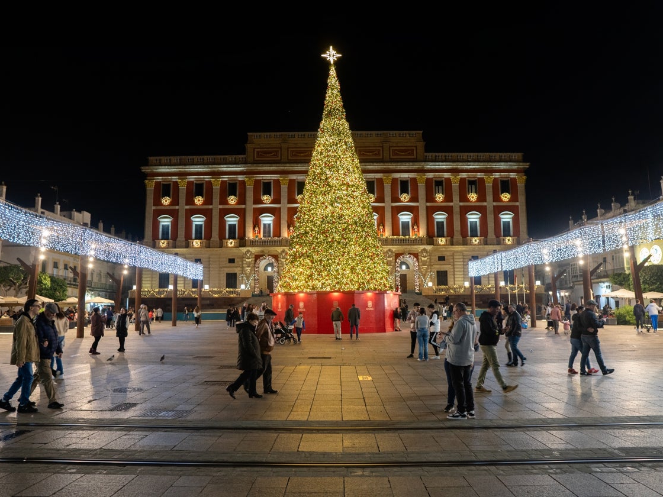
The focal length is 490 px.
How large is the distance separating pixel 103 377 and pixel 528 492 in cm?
831

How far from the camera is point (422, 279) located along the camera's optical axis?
48.8 m

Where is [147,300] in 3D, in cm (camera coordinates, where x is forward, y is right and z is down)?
(4555, -1703, 479)

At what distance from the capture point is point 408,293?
45.9 m

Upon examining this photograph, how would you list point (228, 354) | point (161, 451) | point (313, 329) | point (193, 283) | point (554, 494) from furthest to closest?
point (193, 283), point (313, 329), point (228, 354), point (161, 451), point (554, 494)

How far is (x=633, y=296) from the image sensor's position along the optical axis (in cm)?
3059

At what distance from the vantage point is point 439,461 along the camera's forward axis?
4.57 m

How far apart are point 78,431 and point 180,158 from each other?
48.8 m

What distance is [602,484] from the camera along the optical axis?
4.00m

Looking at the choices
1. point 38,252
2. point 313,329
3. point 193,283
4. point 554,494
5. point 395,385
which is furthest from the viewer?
point 193,283

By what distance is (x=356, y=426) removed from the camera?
5835mm

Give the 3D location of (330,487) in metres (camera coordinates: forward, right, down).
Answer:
(3.96, -0.01, 1.91)

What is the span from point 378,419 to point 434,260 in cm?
4472

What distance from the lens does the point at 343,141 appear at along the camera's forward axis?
23279mm

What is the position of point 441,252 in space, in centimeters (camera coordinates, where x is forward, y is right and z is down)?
(5005, 1106, 38)

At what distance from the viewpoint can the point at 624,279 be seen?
39390 millimetres

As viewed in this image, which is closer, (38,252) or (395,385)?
(395,385)

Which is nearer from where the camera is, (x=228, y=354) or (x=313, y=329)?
(x=228, y=354)

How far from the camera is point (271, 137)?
51425 mm

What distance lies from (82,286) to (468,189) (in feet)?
132

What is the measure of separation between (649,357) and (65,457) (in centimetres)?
1306

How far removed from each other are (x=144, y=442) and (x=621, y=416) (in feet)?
18.7

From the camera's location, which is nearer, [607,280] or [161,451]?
[161,451]
